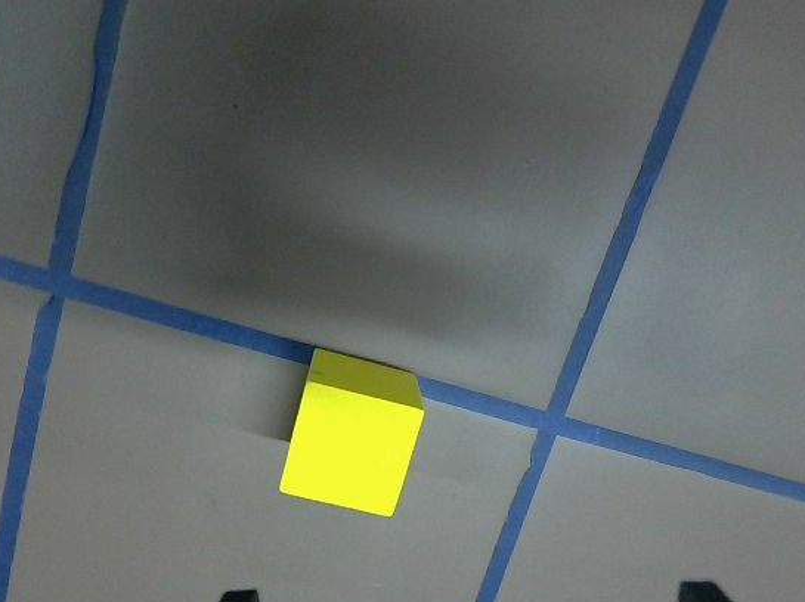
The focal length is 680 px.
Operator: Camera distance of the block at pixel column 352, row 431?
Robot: 27.5 cm.
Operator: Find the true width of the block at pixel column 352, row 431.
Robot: 4.9 cm.
